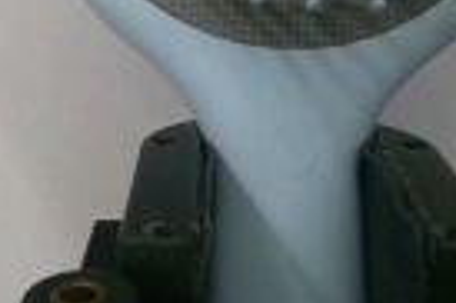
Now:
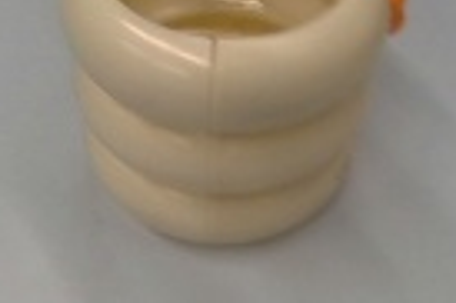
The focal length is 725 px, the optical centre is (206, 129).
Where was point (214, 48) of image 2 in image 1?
out of view
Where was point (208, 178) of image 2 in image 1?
out of view
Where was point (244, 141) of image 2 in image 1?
out of view
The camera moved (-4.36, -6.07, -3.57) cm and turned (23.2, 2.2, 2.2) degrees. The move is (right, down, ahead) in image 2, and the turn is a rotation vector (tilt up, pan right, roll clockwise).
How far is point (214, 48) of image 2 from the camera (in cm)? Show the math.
In image 1: out of view, so can't triangulate
Depth ≈ 19.3 cm
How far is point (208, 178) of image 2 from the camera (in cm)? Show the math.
In image 1: out of view, so can't triangulate
Depth ≈ 22.7 cm
